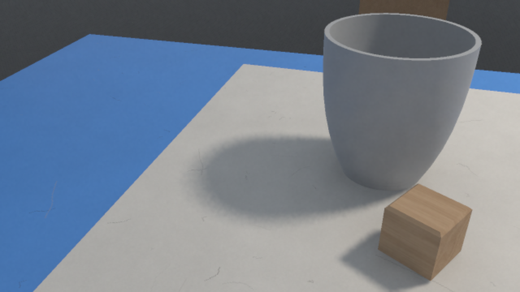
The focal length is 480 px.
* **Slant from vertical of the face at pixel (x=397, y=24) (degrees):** 0
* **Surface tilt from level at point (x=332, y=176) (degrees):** 0
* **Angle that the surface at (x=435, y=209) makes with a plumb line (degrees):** 90
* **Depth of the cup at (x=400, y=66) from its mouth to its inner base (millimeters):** 81
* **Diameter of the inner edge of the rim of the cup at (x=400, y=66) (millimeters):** 75
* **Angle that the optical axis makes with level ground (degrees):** 31
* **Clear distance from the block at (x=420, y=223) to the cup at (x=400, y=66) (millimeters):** 21
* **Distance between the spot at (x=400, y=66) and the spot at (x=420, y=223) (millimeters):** 72
